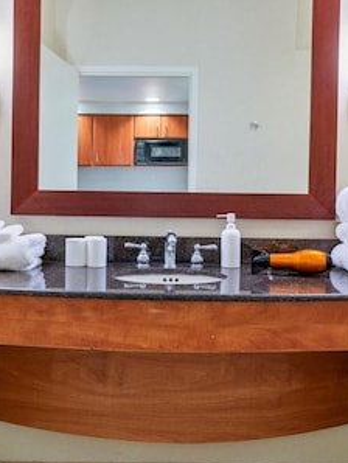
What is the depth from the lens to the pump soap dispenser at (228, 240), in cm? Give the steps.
Edge pixels: (229, 212), (231, 269)
True span parallel to the image plane ~ 21.1 cm
Span in pixels = sqrt((231 - 229)**2 + (269 - 212)**2) = 57 px
Focal length ~ 540 px
Depth = focal length * true span / span in pixels = 540 * 21.1 / 57 = 199.9 cm
